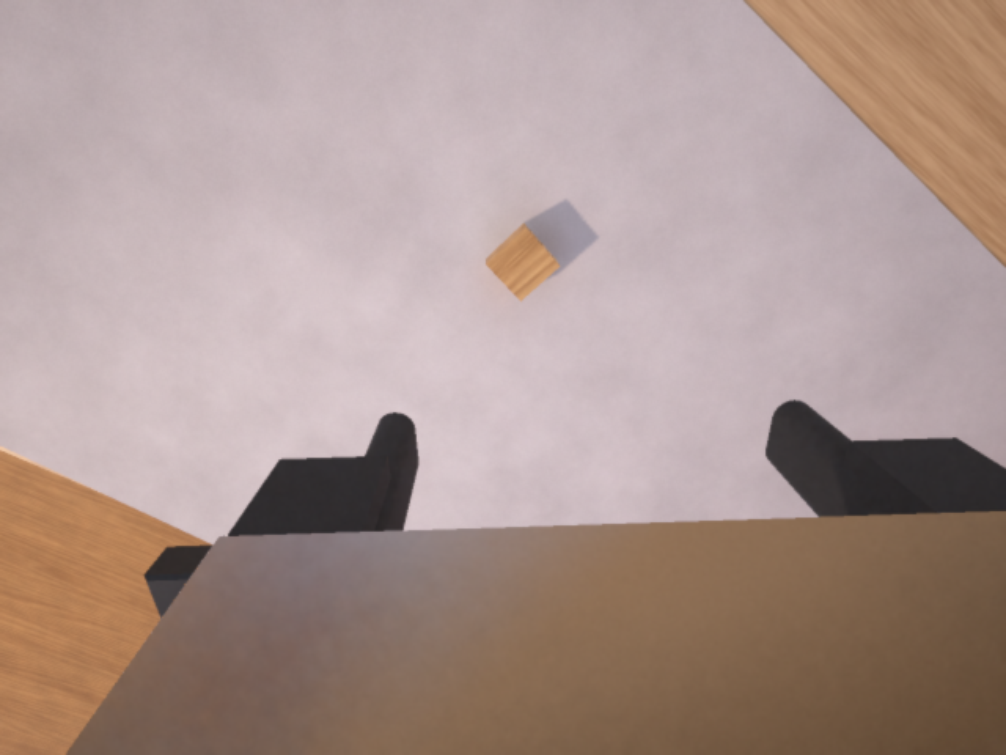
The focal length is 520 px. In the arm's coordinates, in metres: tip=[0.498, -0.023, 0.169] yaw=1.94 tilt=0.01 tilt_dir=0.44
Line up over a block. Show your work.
Block: at (522, 261)
Where the gripper would land: (536, 271)
Error right in the image ~ -0.007 m
Error up in the image ~ 0.005 m
Image right, in the arm's axes = (cos(yaw), sin(yaw)) = (cos(1.94), sin(1.94)) = (-0.361, 0.933)
Image up, in the arm's axes = (-sin(yaw), cos(yaw)) = (-0.933, -0.361)
Move = error right * image right + error up * image up = -0.007 * (-0.361, 0.933) + 0.005 * (-0.933, -0.361) = (-0.002, -0.008) m
Goal = tip + move = (0.498, -0.023) + (-0.002, -0.008) = (0.496, -0.031) m
Length of the move = sqrt((-0.002)**2 + (-0.008)**2) = 0.008 m
Lined up before moving (within 0.02 m)? 0.008 < 0.02, so yes
